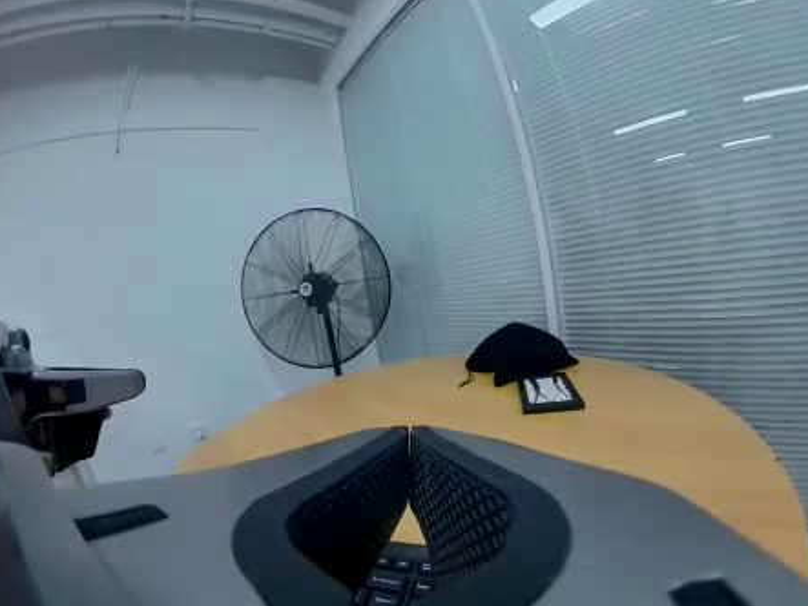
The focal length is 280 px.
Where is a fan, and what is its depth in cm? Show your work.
Pixel: (316, 280)
Edges: (263, 344), (367, 232)
Apparent span = √((367 - 263)² + (344 - 232)²) = 153 px
Physical span ≈ 71.3 cm
Distance = focal length · physical span / apparent span = 280 · 71.3 / 153 = 130.5 cm
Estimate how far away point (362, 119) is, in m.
1.427
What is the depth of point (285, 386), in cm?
140.8
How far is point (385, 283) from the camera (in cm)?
129.9
